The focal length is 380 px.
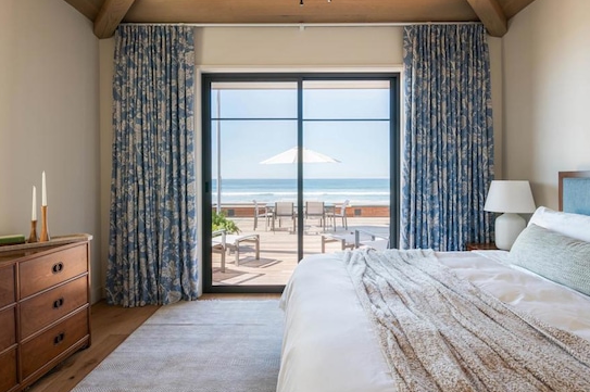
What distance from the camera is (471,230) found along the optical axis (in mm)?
3625

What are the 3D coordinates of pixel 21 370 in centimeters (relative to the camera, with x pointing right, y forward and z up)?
(-148, 208, -94)

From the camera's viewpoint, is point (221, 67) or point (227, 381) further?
point (221, 67)

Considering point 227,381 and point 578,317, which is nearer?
point 578,317

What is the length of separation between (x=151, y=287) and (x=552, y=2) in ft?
14.0

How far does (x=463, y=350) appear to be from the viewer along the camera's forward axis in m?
1.09

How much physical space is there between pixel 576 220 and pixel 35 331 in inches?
126

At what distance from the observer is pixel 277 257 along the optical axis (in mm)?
4282

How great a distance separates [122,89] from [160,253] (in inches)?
63.7

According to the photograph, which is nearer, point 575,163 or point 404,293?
point 404,293

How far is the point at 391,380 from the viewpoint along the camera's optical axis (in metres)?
0.96

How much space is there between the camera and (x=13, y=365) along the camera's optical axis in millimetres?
2039

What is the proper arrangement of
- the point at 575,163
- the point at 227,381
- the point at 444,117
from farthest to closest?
the point at 444,117, the point at 575,163, the point at 227,381

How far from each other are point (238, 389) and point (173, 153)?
226cm

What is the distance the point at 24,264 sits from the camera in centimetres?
209

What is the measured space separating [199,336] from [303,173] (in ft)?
6.06

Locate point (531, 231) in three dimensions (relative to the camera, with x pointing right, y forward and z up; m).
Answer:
(1.43, 2.26, -0.22)

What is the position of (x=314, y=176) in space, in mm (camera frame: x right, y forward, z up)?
(210, 3990, 212)

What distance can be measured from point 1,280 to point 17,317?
25 centimetres

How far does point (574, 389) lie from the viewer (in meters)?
0.90

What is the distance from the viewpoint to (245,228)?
14.0 ft

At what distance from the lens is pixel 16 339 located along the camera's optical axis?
6.74ft

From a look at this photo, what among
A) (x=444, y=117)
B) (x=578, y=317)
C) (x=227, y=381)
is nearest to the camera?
(x=578, y=317)
